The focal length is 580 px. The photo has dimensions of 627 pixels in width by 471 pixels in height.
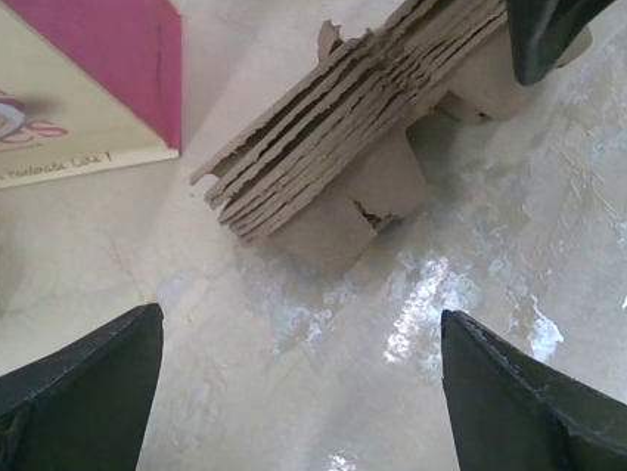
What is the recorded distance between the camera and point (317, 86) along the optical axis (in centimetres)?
23.9

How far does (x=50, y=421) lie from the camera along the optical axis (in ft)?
0.291

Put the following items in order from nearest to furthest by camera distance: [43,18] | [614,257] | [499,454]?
1. [499,454]
2. [43,18]
3. [614,257]

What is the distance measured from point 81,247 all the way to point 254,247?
4.63 inches

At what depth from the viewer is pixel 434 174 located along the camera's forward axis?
324 millimetres

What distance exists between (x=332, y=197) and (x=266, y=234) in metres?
0.034

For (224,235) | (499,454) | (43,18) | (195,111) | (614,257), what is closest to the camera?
(499,454)

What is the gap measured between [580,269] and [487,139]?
8.7 cm

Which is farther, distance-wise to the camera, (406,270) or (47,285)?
(47,285)

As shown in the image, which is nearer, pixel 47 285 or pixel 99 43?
pixel 99 43

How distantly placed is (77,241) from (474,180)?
250 mm

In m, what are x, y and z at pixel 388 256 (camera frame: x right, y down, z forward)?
(0.042, 0.011, 0.319)

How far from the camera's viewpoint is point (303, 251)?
27.4 cm

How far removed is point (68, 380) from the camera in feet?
0.315

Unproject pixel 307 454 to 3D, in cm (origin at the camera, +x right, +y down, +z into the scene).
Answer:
(-0.3, 11.5, 30.4)

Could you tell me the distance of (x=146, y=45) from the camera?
0.340 m

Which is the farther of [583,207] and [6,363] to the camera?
[6,363]

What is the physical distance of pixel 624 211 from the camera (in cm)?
29.3

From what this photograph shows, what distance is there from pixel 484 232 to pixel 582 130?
78 mm

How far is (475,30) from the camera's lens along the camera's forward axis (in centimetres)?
24.1

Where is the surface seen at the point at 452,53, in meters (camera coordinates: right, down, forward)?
(0.061, -0.079, 0.248)

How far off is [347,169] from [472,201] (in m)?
0.094

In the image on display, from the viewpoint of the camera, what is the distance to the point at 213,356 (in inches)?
13.03
